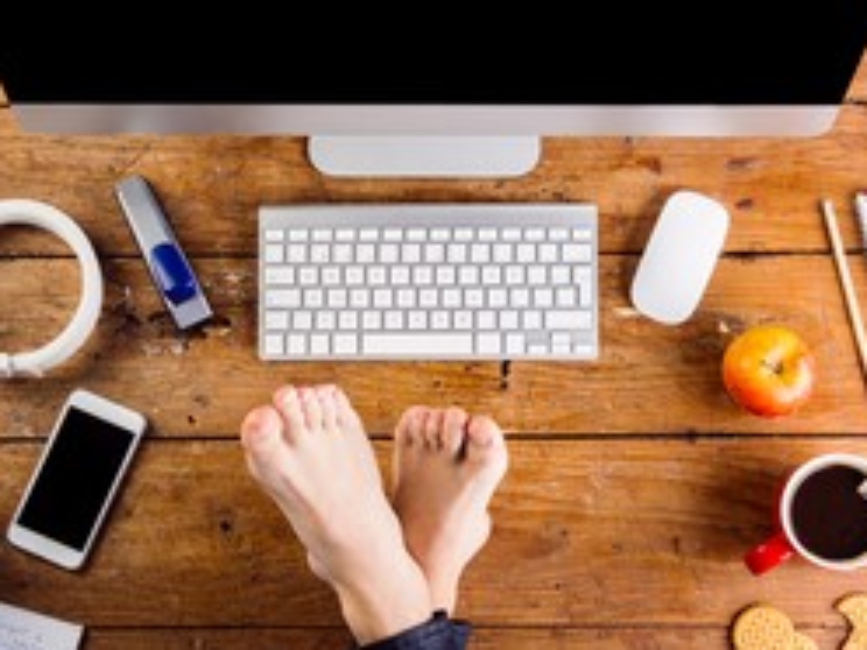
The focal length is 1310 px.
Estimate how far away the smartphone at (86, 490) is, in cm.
109.3
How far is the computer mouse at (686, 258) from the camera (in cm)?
111.7
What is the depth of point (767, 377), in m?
1.07
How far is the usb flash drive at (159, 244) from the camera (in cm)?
110.9
